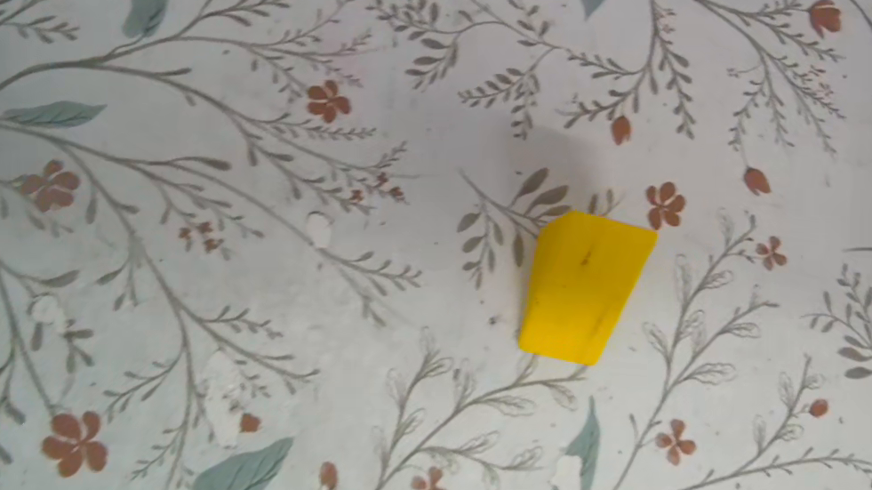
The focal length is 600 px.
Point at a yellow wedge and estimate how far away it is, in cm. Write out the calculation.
Location: (588, 285)
Endpoints: (530, 274), (627, 301)
Apparent size = √((627 − 530)² + (301 − 274)²) = 101 px
True size ≈ 3.3 cm
Distance from the camera = focal length × true size / apparent size = 600 × 3.3 / 101 = 19.6 cm
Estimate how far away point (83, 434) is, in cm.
18.6
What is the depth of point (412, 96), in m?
0.22
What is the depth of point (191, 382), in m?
0.19
